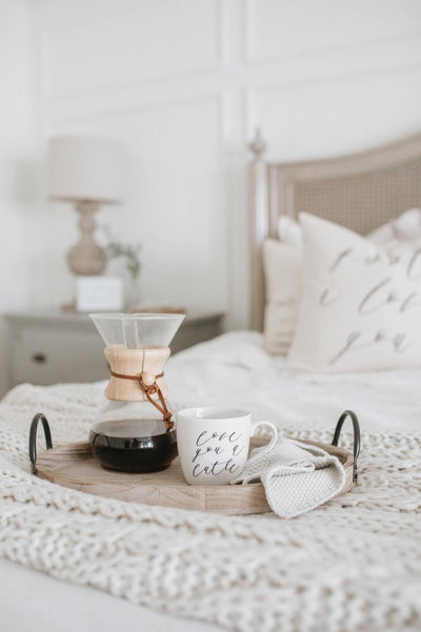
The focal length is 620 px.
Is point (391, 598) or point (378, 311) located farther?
point (378, 311)

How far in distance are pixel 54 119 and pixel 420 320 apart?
225 cm

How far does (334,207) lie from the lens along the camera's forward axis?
231 centimetres

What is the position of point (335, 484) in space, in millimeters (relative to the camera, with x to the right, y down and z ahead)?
(138, 187, 690)

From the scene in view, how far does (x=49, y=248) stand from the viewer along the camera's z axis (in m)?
3.17

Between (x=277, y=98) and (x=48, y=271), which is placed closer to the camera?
(x=277, y=98)

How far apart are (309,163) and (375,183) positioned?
0.86ft

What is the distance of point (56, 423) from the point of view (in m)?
1.08

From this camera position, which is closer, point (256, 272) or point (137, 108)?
point (256, 272)

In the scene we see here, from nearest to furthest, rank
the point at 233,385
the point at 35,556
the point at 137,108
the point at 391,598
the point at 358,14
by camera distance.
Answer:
the point at 391,598
the point at 35,556
the point at 233,385
the point at 358,14
the point at 137,108

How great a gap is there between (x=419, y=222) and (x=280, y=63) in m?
0.92

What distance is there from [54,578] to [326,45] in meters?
2.29

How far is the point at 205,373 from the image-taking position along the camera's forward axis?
157 centimetres

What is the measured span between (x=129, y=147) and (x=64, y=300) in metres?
0.83

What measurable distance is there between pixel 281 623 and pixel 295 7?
8.08ft

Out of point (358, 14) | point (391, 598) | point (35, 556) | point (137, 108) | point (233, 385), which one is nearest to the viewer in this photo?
point (391, 598)

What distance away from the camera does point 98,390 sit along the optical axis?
4.32 feet

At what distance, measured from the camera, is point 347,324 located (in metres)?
1.61

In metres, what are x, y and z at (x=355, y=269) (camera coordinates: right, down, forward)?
(0.39, -0.12, 1.66)

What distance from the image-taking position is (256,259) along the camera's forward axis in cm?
238

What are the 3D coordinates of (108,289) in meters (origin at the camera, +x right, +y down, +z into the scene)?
(-0.42, -0.11, 2.59)

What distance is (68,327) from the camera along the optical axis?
245 centimetres

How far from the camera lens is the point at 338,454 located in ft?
2.60
